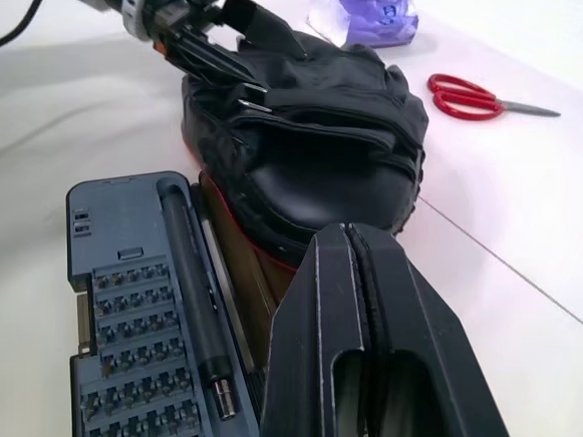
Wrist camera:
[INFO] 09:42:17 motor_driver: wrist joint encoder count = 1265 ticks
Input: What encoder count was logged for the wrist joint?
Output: 1265 ticks
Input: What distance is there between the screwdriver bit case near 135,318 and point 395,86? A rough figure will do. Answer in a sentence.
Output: From the screwdriver bit case near 135,318 to point 395,86 it is 229 mm.
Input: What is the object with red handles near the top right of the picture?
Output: A pair of scissors
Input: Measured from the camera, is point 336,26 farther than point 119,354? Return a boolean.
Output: True
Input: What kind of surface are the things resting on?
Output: A white tabletop
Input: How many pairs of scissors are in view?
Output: There is one pair of scissors.
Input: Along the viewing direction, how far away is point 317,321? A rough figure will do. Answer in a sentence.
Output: The estimated depth of point 317,321 from the camera is 61 mm.
